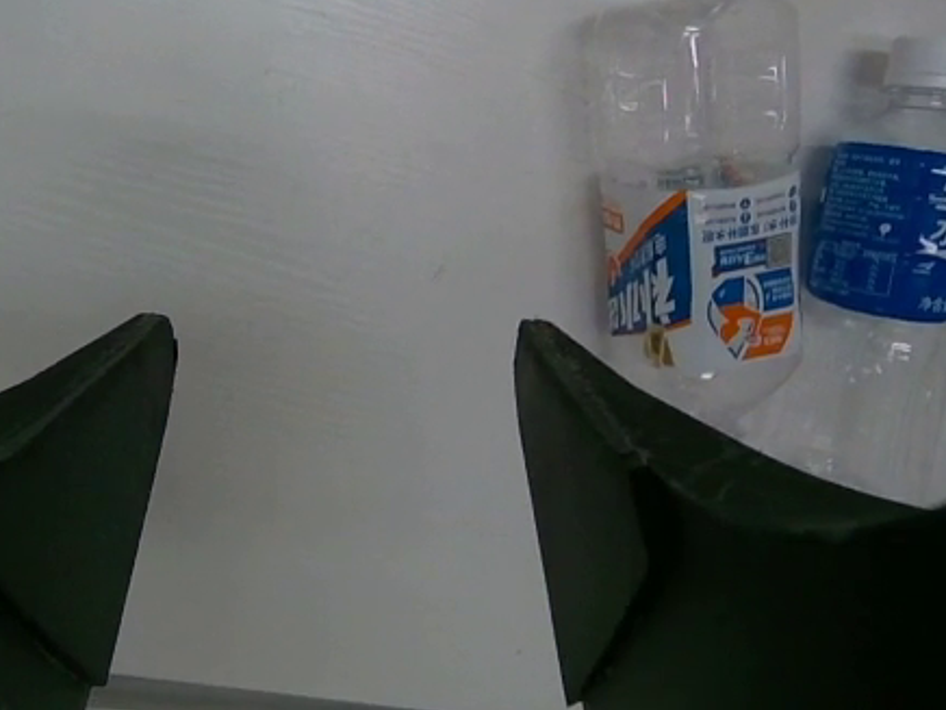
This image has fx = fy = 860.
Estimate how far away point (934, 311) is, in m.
0.336
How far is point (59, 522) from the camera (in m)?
0.101
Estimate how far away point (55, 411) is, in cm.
10.0
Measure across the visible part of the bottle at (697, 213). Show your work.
True size ~ 7.1 cm
Edges: (604, 221), (799, 206)
Apparent size = sqrt((799 - 604)**2 + (221 - 206)**2) = 196 px
